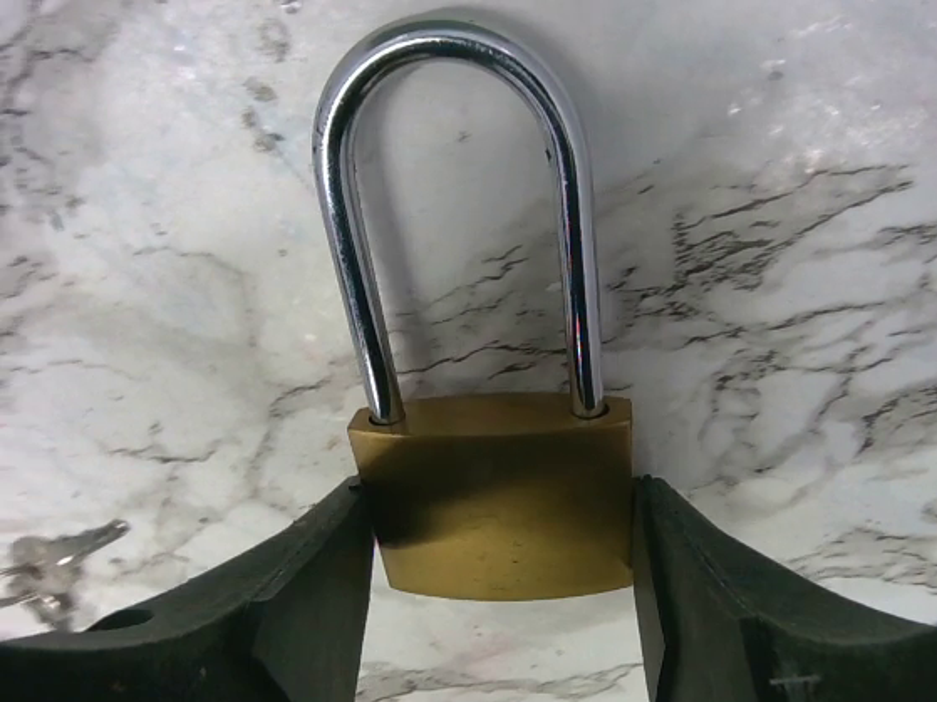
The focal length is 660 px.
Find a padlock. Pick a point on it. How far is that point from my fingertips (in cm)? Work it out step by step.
Where the fingertips would meet: pixel (515, 493), depth ≈ 14.9 cm
Padlock: pixel (496, 493), depth ≈ 13.3 cm
Ahead = object depth - fingertip depth = 13.3 - 14.9 = -1.6 cm
Right of the fingertips ≈ -0.3 cm
Down from the fingertips ≈ -0.2 cm
Distance = √(ahead² + right² + down²) = √((-1.6)² + (-0.3)² + (-0.2)²) = 1.6 cm
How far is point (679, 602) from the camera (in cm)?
10.0
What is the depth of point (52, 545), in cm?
18.8
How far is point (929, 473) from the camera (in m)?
0.145
